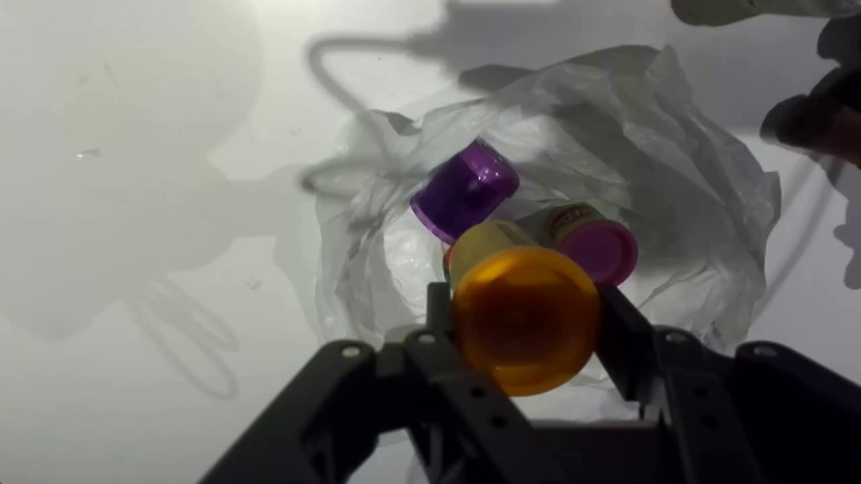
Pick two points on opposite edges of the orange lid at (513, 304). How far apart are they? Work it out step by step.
True span ≈ 4.7 cm
Edges: (473, 268), (582, 367)
Span in pixels = √((582 - 473)² + (367 - 268)²) = 147 px
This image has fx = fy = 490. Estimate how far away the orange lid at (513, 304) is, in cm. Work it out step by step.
Depth = focal length × true span / span in pixels = 490 × 4.7 / 147 = 15.7 cm
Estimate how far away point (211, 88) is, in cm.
30.3
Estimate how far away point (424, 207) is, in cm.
30.5
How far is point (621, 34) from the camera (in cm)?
30.0
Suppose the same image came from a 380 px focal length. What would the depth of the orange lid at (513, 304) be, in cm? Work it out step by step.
Depth = focal length × true span / span in pixels = 380 × 4.7 / 147 = 12.1 cm
